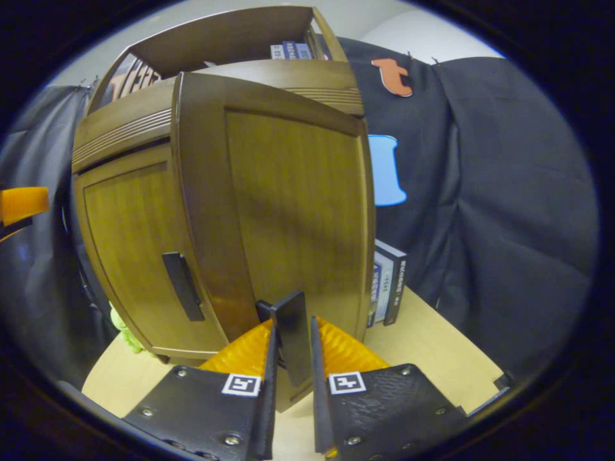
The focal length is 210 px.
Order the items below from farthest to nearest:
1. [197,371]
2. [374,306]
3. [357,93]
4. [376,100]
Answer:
[376,100], [374,306], [357,93], [197,371]

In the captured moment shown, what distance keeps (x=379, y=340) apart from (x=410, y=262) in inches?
20.42

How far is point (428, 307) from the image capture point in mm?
567

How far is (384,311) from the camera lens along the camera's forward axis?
558 millimetres

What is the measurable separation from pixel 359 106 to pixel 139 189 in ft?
1.207

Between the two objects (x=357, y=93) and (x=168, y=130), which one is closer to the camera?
(x=168, y=130)

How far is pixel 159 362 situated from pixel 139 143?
623 mm

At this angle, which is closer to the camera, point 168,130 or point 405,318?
point 168,130

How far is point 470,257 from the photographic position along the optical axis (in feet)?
2.532

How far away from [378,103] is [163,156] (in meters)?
0.833

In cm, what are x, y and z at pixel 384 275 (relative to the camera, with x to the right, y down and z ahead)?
(20.9, 13.7, 52.0)

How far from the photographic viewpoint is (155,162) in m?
0.226

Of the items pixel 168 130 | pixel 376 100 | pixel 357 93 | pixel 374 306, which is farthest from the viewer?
pixel 376 100

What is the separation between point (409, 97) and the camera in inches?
26.48

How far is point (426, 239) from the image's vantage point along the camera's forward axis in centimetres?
86.1

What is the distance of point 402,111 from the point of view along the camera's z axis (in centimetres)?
68.6

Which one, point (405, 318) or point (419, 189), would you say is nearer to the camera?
point (405, 318)

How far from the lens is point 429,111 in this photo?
68.6cm

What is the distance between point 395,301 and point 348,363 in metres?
0.543

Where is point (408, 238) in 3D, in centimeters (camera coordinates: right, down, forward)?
(44.7, 3.7, 83.4)

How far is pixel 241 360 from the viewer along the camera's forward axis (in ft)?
0.269

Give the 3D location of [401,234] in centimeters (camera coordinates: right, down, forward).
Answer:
(40.3, 1.8, 81.9)

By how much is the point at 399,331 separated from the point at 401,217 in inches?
19.98
